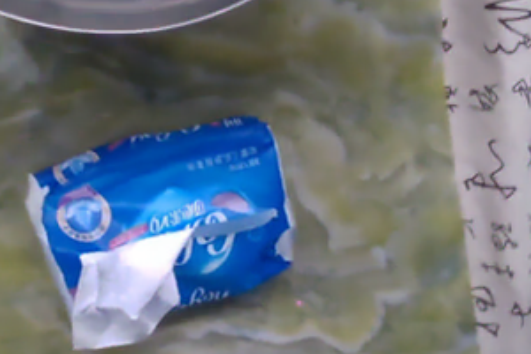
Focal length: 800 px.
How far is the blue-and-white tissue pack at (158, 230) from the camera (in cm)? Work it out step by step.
Real size: about 14.1 cm
Opposite edges: (51, 267), (283, 188)
Apparent size = sqrt((283 - 51)^2 + (267 - 188)^2) = 245 px
Distance = focal length * real size / apparent size = 800 * 14.1 / 245 = 46.0 cm
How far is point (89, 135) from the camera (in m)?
0.475
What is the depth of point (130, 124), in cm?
47.8
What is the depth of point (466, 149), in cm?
52.8
